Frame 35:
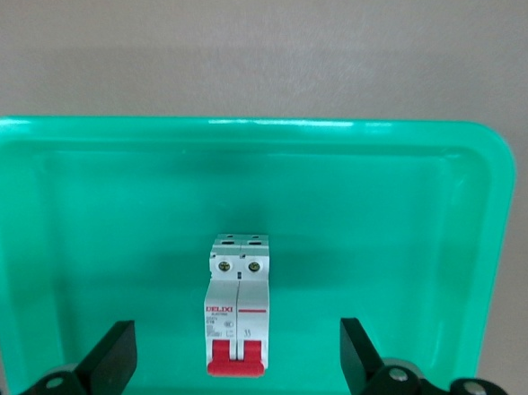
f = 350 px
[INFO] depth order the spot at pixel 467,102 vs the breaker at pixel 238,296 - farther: The spot at pixel 467,102.
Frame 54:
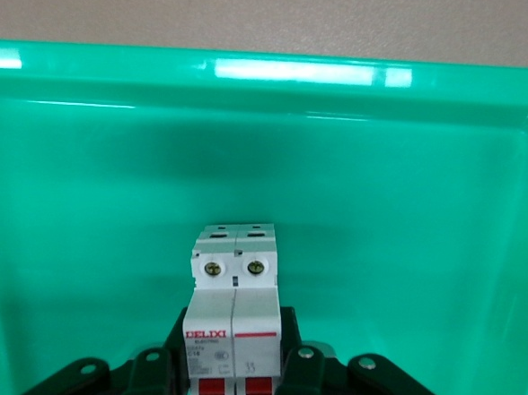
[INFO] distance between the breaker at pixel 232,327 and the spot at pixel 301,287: 0.074 m.
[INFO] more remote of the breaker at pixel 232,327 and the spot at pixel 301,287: The spot at pixel 301,287.
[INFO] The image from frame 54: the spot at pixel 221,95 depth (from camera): 0.157 m.
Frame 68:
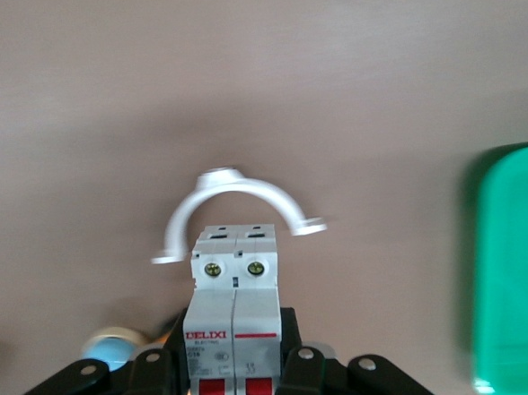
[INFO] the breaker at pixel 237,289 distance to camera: 0.144 m.
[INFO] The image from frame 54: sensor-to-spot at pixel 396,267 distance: 0.191 m.
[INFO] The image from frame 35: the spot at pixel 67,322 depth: 0.266 m.
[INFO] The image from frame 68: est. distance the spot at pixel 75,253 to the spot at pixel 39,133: 0.118 m.
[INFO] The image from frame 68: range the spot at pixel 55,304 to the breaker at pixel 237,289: 0.303 m.
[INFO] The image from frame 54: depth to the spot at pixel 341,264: 0.192 m.
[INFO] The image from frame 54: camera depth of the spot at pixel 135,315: 0.203 m.
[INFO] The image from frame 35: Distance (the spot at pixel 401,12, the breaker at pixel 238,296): 0.198 m.
